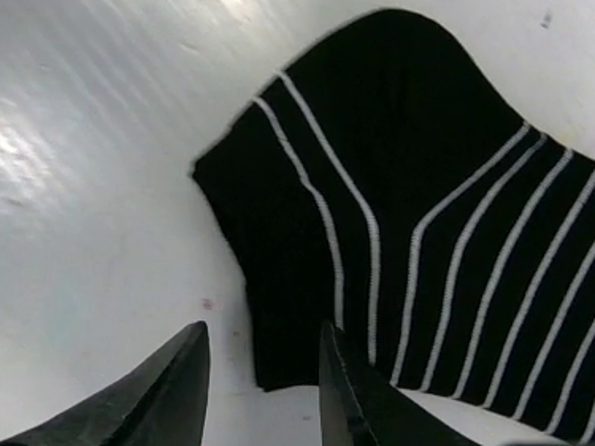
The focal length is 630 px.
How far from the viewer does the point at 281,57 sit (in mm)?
161

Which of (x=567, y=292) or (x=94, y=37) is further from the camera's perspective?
(x=567, y=292)

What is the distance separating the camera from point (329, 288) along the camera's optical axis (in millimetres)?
171

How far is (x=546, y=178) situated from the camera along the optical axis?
0.17 meters

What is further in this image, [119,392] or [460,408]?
[460,408]

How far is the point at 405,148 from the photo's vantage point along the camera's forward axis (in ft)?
0.54

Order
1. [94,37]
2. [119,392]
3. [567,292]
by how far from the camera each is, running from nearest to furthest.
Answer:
1. [119,392]
2. [94,37]
3. [567,292]

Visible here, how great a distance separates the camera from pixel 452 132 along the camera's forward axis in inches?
6.54

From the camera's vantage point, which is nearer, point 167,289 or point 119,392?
point 119,392

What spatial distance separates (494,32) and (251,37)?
6.3 centimetres

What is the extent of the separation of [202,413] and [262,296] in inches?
1.54

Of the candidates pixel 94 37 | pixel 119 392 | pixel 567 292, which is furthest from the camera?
pixel 567 292

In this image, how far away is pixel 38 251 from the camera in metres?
0.16

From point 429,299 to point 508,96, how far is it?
59mm

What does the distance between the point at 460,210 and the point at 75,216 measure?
0.10 meters

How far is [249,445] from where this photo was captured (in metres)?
0.18

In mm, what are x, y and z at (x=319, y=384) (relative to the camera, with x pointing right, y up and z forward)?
(6, -44, 168)

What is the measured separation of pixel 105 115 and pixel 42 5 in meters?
0.03

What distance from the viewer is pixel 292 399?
176mm

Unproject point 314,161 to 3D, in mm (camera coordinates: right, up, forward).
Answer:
(4, 16, 165)

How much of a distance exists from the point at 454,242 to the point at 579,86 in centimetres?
5.4

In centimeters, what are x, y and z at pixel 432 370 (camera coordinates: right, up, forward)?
(3.9, -4.2, 17.7)

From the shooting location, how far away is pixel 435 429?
8.5 centimetres
